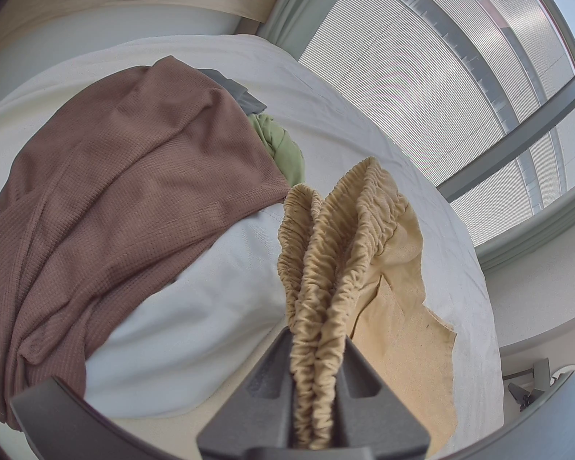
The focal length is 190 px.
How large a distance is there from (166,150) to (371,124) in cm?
97.0

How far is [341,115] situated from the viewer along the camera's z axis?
1.958ft

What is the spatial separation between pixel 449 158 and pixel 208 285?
1548mm

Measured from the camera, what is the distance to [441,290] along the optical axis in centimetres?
37.2

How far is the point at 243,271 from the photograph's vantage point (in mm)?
150

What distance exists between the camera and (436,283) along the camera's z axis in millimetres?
369

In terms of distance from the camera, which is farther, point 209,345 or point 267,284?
point 267,284

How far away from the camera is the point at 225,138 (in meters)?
0.18

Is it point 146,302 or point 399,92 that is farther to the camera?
point 399,92

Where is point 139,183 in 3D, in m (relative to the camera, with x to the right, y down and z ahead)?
(-0.112, -0.034, 0.121)

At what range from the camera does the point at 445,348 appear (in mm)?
255

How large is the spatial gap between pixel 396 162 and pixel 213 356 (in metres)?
0.82

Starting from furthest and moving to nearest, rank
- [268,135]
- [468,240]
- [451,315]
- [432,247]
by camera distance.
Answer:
[468,240] > [432,247] > [451,315] > [268,135]

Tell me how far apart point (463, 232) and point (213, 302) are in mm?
1446

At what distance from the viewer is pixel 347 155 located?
424mm

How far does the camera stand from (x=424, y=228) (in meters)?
0.48

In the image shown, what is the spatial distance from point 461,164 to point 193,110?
5.268 feet

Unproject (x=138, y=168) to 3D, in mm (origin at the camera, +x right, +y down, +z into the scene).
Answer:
(-118, -47, 124)

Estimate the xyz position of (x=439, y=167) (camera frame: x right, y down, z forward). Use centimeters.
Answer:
(107.8, -45.4, 105.1)

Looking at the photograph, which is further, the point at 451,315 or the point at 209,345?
the point at 451,315

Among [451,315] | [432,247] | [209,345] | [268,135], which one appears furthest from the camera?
[432,247]

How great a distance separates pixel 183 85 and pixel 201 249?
0.577ft

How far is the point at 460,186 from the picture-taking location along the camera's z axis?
98.1 cm
